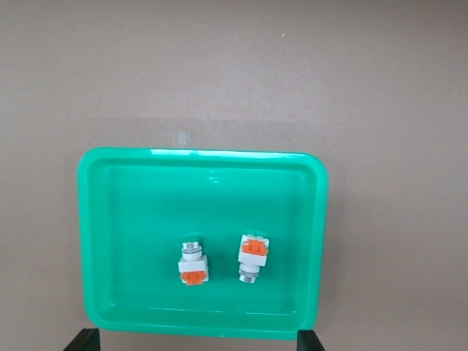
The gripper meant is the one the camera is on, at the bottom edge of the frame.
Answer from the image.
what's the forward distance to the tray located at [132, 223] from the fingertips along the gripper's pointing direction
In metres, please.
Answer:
0.326 metres
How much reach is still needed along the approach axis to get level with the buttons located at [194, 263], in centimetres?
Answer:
29.8 centimetres
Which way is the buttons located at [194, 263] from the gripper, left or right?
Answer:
left
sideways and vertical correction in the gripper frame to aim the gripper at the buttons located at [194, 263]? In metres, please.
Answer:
left: 0.027 metres, down: 0.037 metres
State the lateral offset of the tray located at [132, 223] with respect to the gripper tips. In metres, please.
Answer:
left: 0.120 metres
